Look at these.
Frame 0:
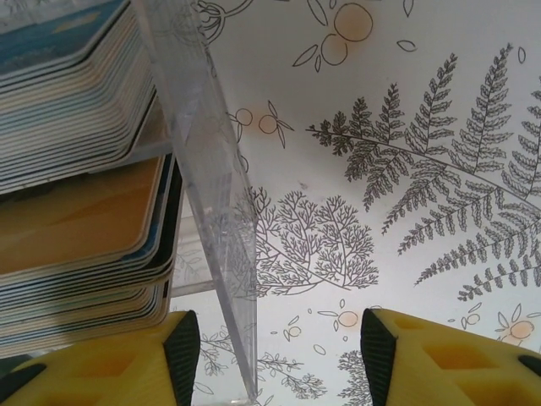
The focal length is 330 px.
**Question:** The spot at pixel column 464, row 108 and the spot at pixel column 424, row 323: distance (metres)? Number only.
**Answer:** 0.081

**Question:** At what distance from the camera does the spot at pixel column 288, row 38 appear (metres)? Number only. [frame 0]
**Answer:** 0.110

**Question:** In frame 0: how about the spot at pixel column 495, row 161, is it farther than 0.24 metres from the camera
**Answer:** Nope

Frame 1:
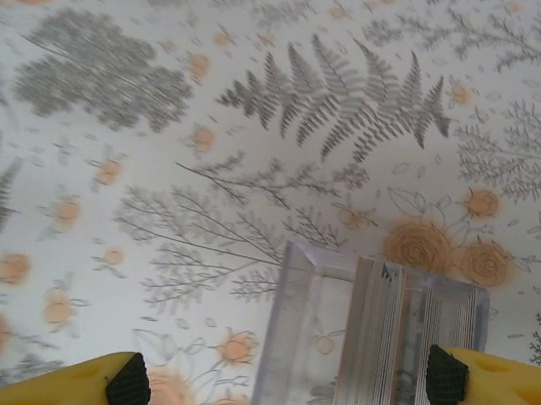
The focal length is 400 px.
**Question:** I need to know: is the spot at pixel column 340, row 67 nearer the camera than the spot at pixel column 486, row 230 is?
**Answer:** Nope

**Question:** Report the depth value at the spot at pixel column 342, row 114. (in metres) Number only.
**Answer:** 0.272

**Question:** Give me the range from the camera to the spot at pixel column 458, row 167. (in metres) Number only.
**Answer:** 0.259

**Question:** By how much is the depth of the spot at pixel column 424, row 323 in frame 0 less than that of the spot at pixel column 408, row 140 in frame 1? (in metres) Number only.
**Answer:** 0.188

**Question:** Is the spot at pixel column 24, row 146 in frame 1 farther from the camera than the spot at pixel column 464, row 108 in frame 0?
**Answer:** Yep

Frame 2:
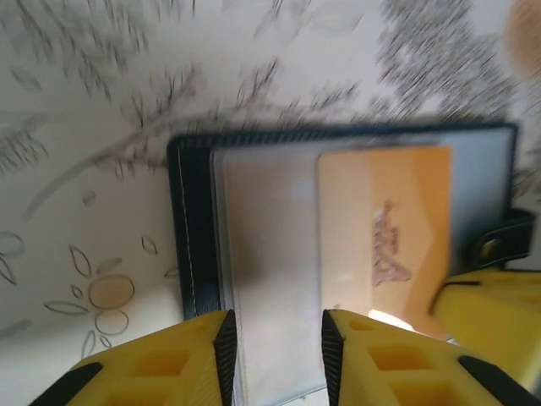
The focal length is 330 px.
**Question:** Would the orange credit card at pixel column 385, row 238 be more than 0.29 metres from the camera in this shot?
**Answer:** Nope

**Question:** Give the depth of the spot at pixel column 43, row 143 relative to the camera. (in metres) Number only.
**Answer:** 0.089

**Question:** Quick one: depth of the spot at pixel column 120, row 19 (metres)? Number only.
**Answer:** 0.091

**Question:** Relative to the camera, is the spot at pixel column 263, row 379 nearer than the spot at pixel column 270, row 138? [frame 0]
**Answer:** Nope

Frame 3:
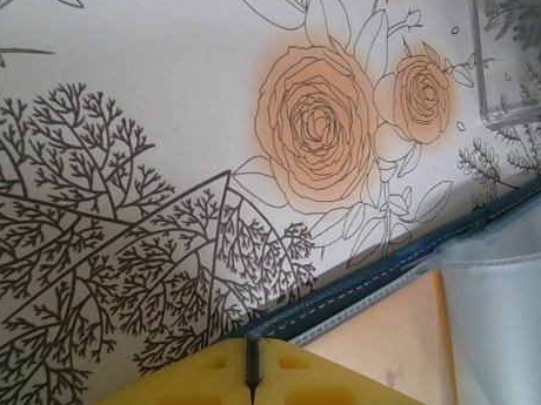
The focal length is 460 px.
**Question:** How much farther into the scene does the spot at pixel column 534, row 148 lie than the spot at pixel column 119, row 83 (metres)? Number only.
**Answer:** 0.094

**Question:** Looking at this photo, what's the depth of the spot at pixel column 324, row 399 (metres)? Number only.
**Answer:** 0.072

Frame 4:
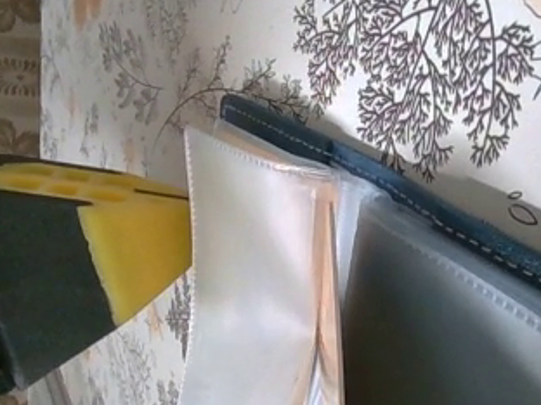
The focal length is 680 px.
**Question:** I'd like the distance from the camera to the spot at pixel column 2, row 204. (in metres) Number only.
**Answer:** 0.182

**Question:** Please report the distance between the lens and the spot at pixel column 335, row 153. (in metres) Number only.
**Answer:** 0.150

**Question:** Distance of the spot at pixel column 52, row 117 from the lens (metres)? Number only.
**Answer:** 0.503

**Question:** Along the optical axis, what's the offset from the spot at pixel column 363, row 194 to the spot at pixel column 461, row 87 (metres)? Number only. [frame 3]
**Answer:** 0.026

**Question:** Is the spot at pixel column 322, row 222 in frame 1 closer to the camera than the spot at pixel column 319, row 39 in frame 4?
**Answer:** Nope

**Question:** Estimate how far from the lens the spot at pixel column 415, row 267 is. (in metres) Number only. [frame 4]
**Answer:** 0.120

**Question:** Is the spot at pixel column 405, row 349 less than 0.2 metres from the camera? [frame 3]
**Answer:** Yep

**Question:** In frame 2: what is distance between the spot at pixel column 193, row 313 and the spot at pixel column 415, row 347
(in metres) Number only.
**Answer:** 0.073

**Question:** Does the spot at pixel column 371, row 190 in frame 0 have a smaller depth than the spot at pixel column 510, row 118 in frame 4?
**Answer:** Nope

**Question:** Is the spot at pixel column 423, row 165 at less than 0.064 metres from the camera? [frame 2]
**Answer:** Nope

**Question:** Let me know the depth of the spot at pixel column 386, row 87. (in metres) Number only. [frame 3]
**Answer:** 0.127

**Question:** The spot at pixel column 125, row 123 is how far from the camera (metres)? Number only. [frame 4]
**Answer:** 0.324

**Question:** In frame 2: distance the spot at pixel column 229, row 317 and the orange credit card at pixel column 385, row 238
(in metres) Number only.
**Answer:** 0.074

